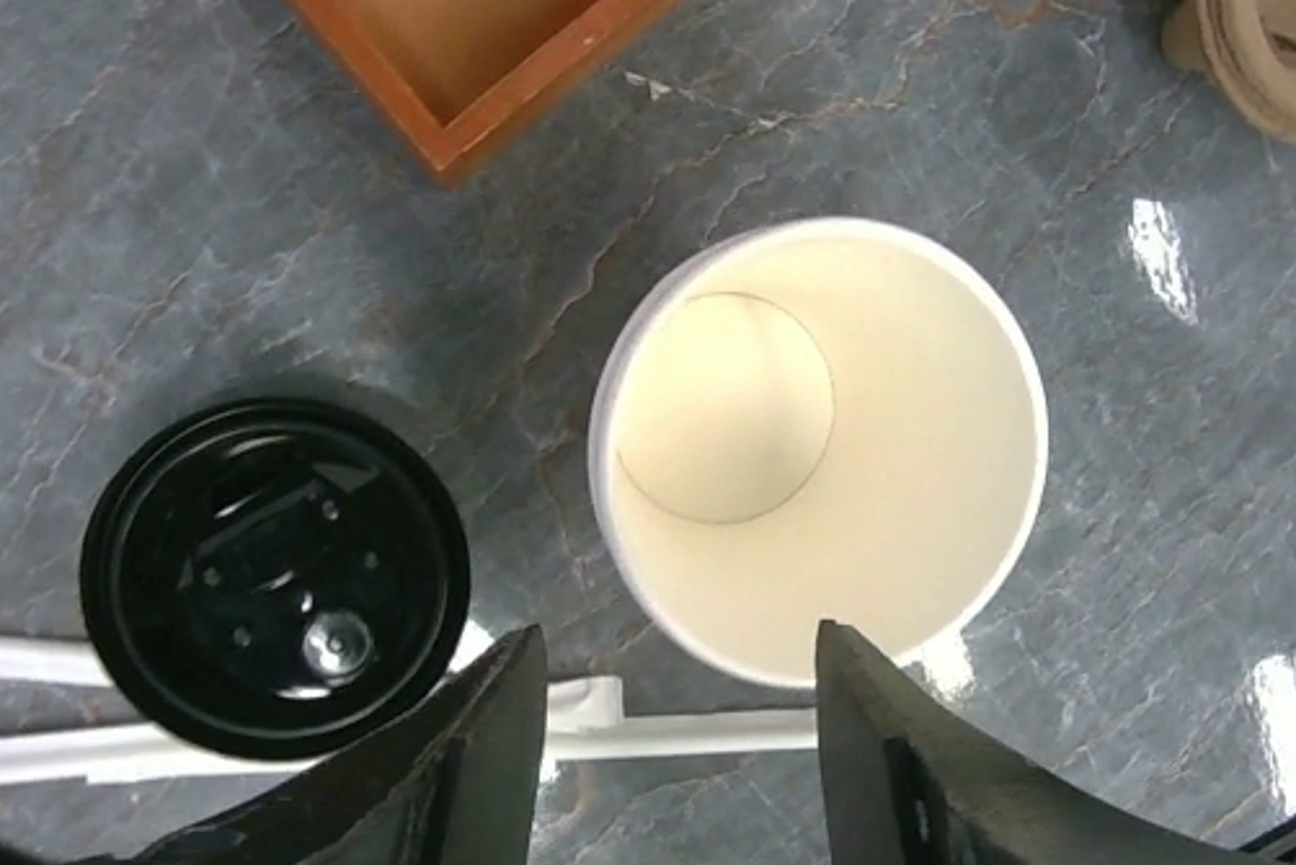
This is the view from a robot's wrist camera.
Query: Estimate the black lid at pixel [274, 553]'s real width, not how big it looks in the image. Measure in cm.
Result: ~9.0 centimeters.
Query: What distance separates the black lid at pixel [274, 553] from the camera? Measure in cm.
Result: ~25.9 centimeters.
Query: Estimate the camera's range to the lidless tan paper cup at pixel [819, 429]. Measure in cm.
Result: ~27.9 centimeters.
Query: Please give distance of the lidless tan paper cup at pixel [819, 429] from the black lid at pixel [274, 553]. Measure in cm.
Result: ~14.8 centimeters.
